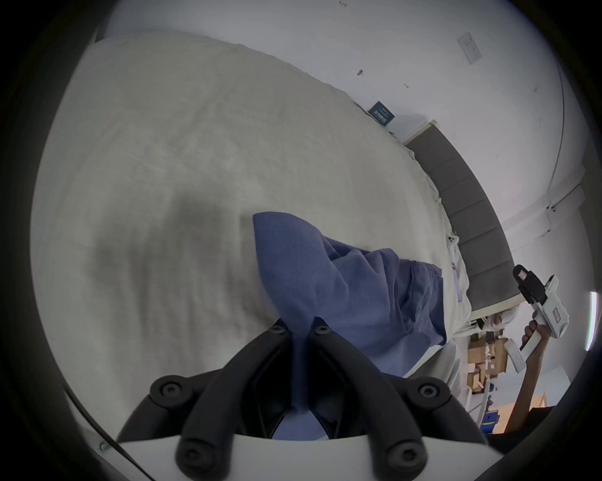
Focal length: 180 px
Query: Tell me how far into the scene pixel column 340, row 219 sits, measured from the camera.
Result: ~235 mm
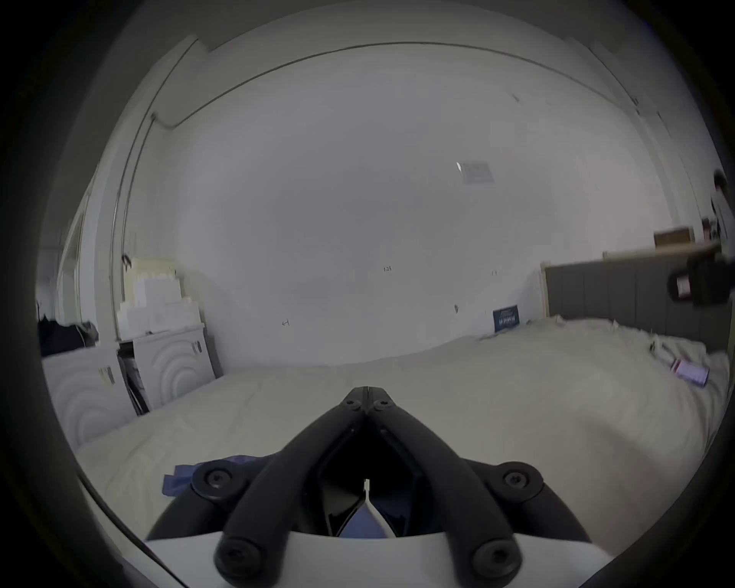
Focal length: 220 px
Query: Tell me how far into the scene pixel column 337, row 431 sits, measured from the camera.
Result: ~71 mm
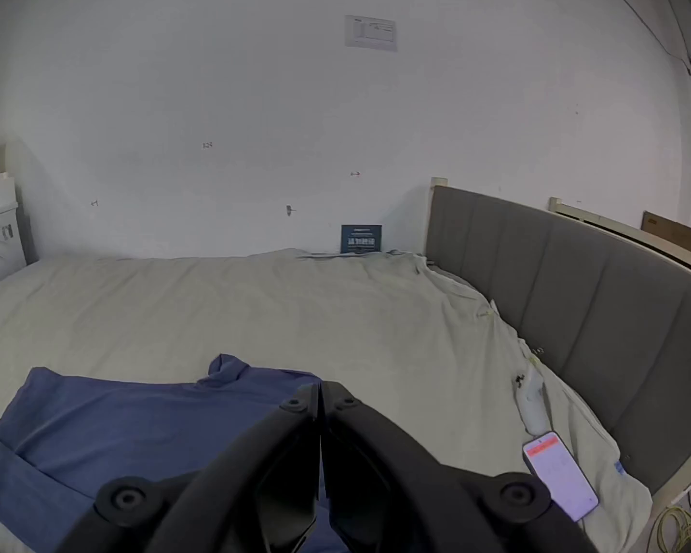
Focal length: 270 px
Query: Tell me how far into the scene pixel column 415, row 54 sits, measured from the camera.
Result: ~898 mm
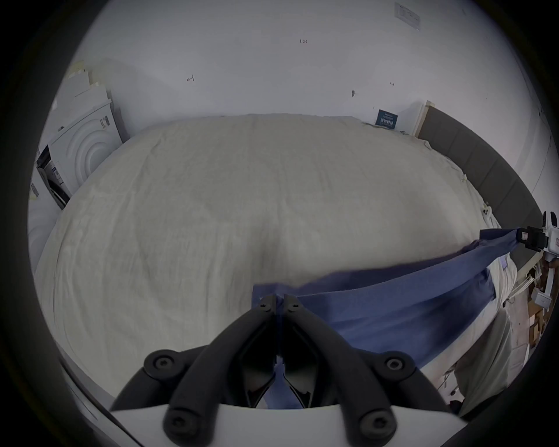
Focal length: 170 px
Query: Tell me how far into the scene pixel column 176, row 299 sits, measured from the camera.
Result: ~192 mm
